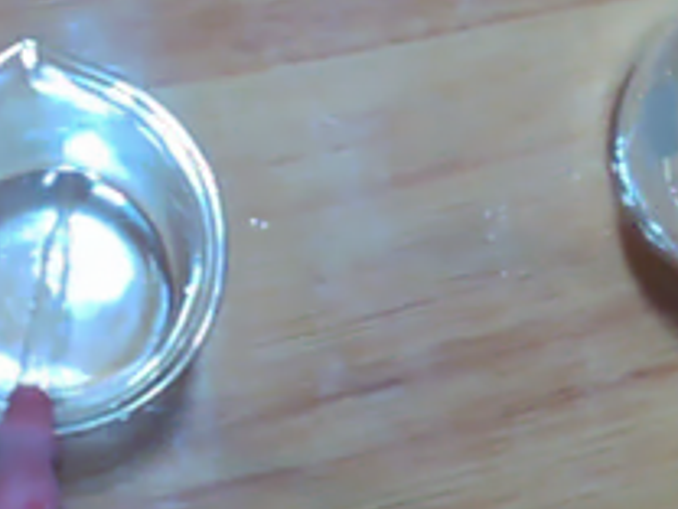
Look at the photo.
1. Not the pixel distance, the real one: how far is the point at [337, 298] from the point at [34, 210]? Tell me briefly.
Just about 7.8 centimetres.
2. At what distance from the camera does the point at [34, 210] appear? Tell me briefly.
It's 36.0 centimetres away.
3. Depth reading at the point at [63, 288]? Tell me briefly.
About 35.9 centimetres.
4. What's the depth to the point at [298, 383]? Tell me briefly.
I'd estimate 36.6 centimetres.
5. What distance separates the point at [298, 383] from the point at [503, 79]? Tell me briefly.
It comes to 9.2 centimetres.
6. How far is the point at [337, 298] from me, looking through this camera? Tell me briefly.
Looks like 37.0 centimetres.
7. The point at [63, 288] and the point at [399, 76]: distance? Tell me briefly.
About 9.9 centimetres apart.
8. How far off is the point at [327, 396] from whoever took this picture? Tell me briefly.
36.7 centimetres or so.
